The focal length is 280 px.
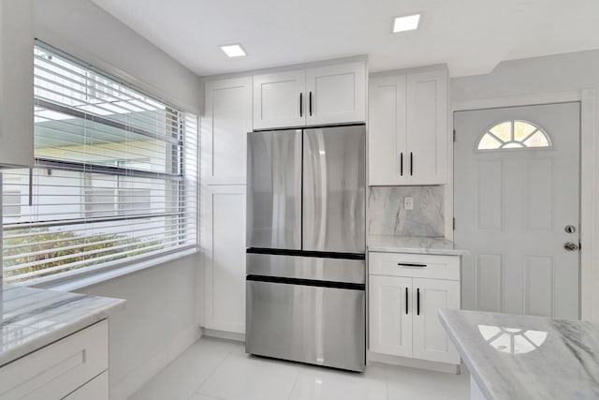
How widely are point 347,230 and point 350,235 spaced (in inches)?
1.6

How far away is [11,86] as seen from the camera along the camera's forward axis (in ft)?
3.07

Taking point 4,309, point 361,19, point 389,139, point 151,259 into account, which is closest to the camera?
point 4,309

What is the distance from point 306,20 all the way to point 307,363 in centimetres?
249

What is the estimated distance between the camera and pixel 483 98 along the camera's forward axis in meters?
2.58

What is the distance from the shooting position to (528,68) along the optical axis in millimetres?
2504

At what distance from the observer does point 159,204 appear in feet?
7.48

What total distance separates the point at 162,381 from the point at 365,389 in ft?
4.78

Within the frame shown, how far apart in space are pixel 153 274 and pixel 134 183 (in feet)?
2.28

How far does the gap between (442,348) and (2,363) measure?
238 cm

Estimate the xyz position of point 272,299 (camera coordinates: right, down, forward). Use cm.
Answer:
(-22, 81, 227)

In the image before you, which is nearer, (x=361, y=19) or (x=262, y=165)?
(x=361, y=19)

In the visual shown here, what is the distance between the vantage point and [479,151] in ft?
8.46

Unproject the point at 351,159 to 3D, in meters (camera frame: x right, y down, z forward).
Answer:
(0.39, -0.31, 2.10)

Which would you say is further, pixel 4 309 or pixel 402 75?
pixel 402 75

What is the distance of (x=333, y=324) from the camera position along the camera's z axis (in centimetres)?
212

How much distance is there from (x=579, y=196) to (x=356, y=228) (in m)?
2.01

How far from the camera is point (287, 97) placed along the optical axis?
2354 millimetres

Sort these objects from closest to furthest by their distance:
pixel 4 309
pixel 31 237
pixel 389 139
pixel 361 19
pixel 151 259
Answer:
pixel 4 309, pixel 31 237, pixel 361 19, pixel 151 259, pixel 389 139

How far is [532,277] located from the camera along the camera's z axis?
2469mm

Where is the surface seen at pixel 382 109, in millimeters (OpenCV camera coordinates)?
(750, -822, 2508)

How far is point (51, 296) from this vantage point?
102 cm

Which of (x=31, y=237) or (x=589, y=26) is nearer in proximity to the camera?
(x=31, y=237)
